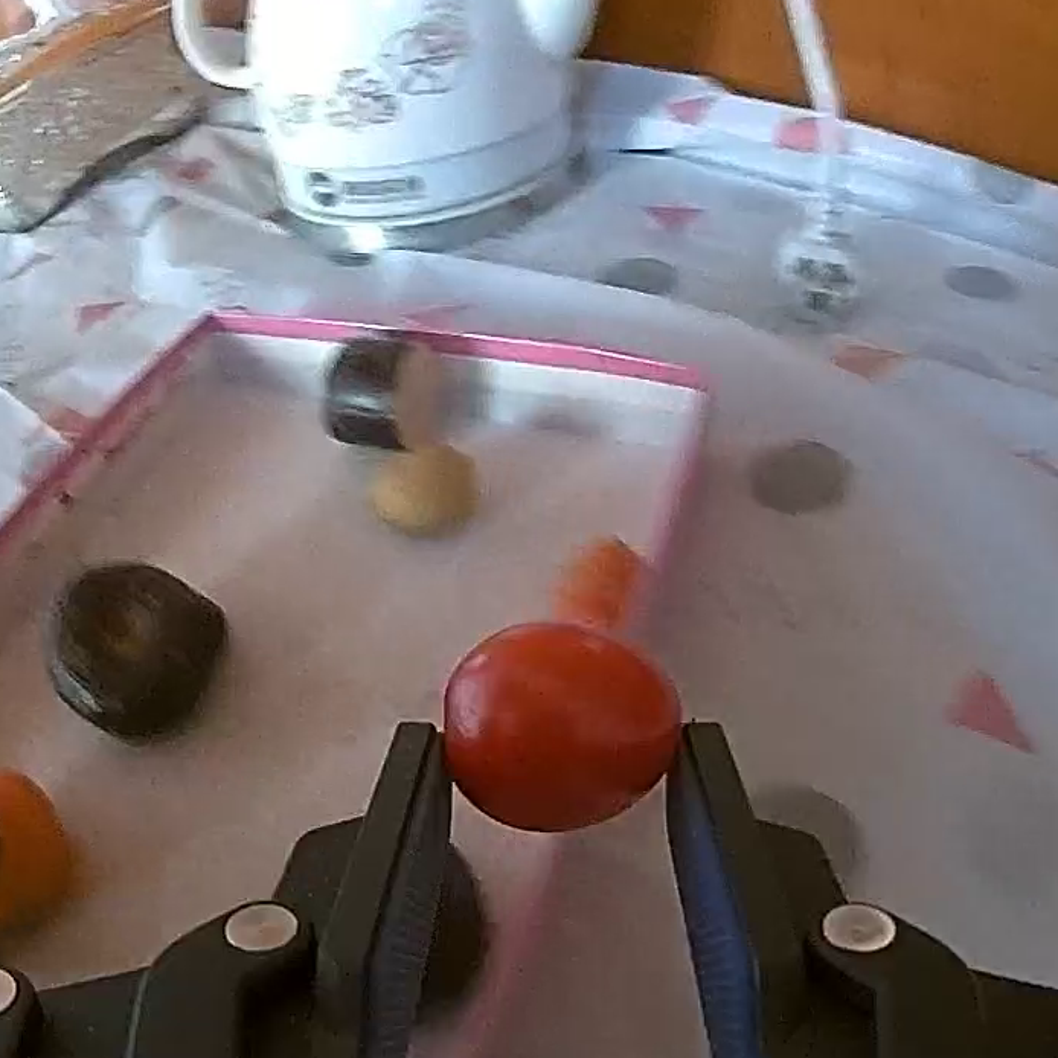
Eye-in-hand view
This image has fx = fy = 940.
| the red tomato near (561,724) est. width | 2.9cm |
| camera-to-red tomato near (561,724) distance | 10.5cm |
